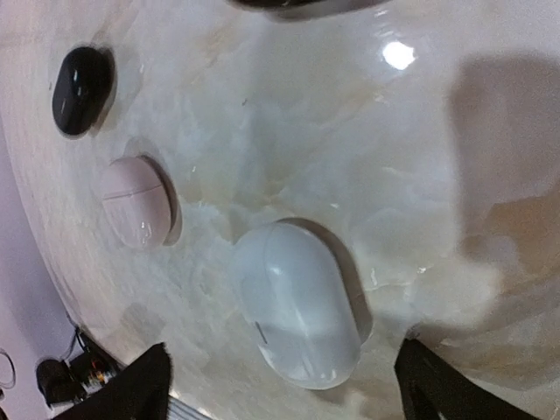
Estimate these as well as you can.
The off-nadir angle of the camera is 39 deg.
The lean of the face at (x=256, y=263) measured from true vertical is 69 deg.
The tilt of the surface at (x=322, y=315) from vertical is 47 deg.
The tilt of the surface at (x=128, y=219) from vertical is 83 deg.
